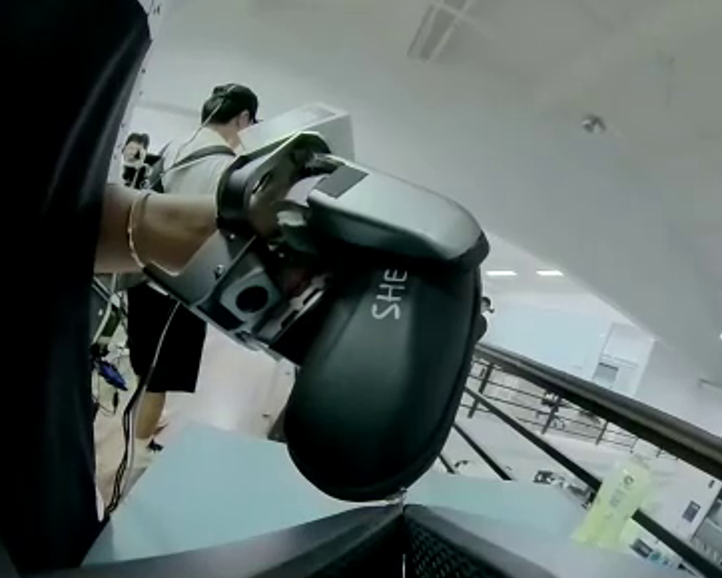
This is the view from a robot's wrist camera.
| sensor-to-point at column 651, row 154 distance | 228.3 centimeters |
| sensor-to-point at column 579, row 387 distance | 68.2 centimeters |
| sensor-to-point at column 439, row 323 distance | 11.1 centimeters |
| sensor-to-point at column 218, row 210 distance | 15.9 centimeters |
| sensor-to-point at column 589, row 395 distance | 63.8 centimeters |
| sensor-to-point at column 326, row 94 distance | 285.5 centimeters |
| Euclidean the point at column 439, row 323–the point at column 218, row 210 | 12.9 centimeters |
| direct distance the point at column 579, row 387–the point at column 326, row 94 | 322.6 centimeters |
